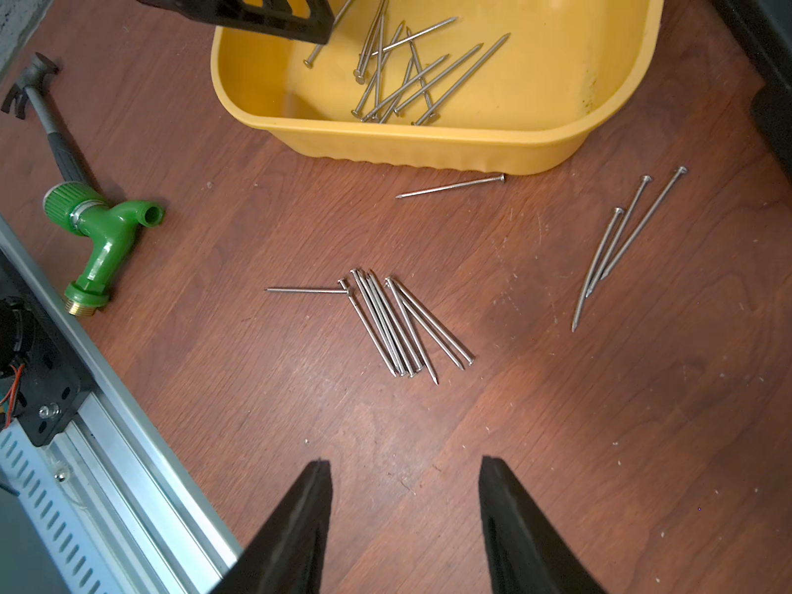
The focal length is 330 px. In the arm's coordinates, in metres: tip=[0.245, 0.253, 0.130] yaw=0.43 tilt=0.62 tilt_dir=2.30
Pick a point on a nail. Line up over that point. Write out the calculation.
Nail: pixel (619, 211)
Going straight down, the gripper lands at: (449, 401)
Error right in the picture ≈ 0.103 m
Error up in the picture ≈ 0.108 m
Picture right, in the arm's axes = (cos(yaw), sin(yaw)) = (cos(0.43), sin(0.43)) = (0.909, 0.417)
Picture up, in the arm's axes = (-sin(yaw), cos(yaw)) = (-0.417, 0.909)
Move = error right * picture right + error up * picture up = 0.103 * (0.909, 0.417) + 0.108 * (-0.417, 0.909) = (0.049, 0.141) m
Goal = tip + move = (0.245, 0.253) + (0.049, 0.141) = (0.294, 0.394) m
Length of the move = sqrt(0.049^2 + 0.141^2) = 0.149 m
Lined up already (within 0.02 m)? 0.149 >= 0.02, so no
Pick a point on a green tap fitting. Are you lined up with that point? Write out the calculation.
Green tap fitting: pixel (75, 207)
Going straight down, the gripper lands at: (449, 401)
Error right in the picture ≈ -0.302 m
Error up in the picture ≈ 0.135 m
Picture right, in the arm's axes = (cos(yaw), sin(yaw)) = (cos(0.43), sin(0.43)) = (0.909, 0.417)
Picture up, in the arm's axes = (-sin(yaw), cos(yaw)) = (-0.417, 0.909)
Move = error right * picture right + error up * picture up = -0.302 * (0.909, 0.417) + 0.135 * (-0.417, 0.909) = (-0.331, -0.003) m
Goal = tip + move = (0.245, 0.253) + (-0.331, -0.003) = (-0.086, 0.250) m
Length of the move = sqrt((-0.331)^2 + (-0.003)^2) = 0.331 m
Lined up (within 0.02 m)? 0.331 >= 0.02, so no
